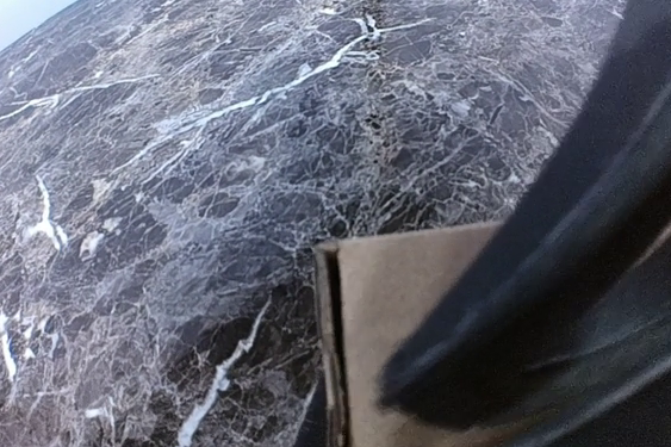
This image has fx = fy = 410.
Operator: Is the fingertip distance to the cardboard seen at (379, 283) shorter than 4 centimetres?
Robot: no
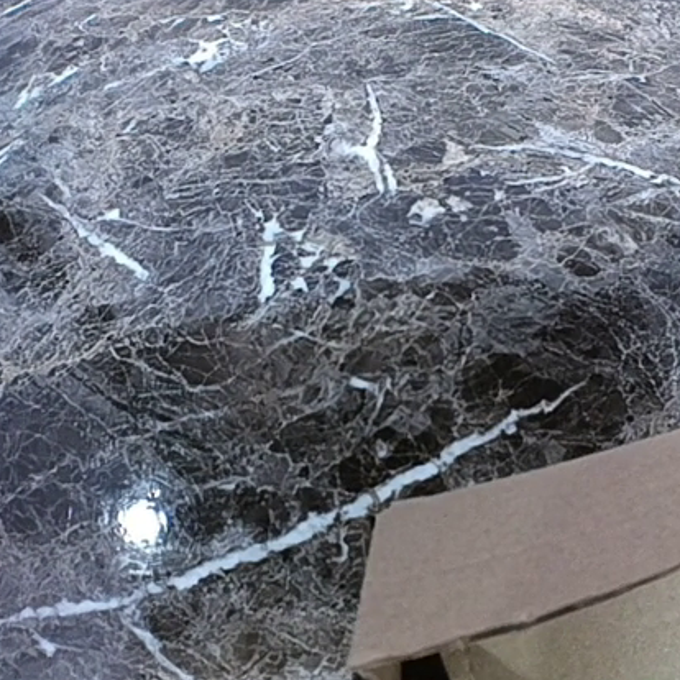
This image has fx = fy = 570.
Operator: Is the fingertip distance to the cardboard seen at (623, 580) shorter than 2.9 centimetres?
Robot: no
